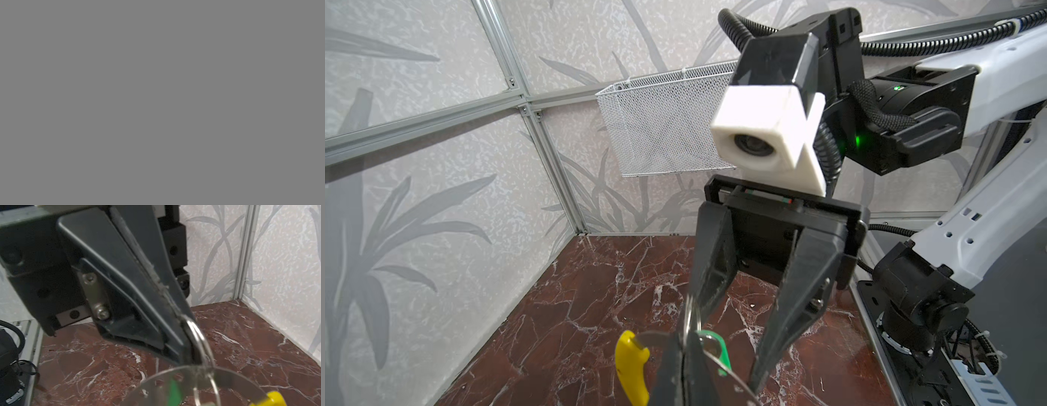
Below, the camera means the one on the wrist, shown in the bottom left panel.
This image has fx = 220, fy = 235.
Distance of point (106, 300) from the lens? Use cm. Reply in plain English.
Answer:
The z-distance from the camera to point (106, 300) is 12.7 cm.
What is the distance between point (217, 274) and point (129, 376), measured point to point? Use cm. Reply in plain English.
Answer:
The segment joining point (217, 274) and point (129, 376) has a length of 54.3 cm.
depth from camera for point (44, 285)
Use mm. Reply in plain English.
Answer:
Point (44, 285) sits 127 mm from the camera.
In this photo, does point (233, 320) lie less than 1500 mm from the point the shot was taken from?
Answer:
Yes.
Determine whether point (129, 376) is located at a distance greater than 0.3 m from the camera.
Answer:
Yes.
